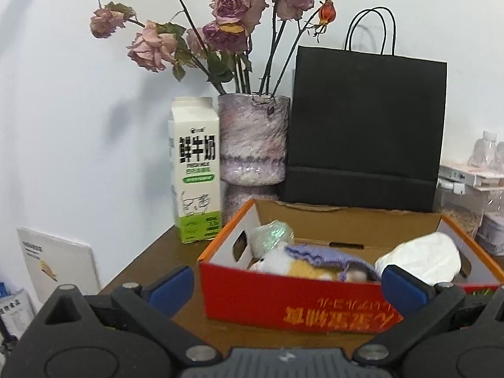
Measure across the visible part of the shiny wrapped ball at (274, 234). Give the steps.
Real span ≈ 6.1 cm
Opposite edges: (250, 247), (290, 227)
Span in the image = √((290 - 250)² + (247 - 227)²) = 45 px
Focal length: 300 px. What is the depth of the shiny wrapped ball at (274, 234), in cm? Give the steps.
Depth = focal length · real span / span in the image = 300 · 6.1 / 45 = 40.7 cm
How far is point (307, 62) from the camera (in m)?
0.439
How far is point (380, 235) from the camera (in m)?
0.474
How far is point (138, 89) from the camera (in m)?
0.577
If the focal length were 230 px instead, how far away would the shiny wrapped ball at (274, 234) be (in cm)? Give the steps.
Depth = focal length · real span / span in the image = 230 · 6.1 / 45 = 31.2 cm
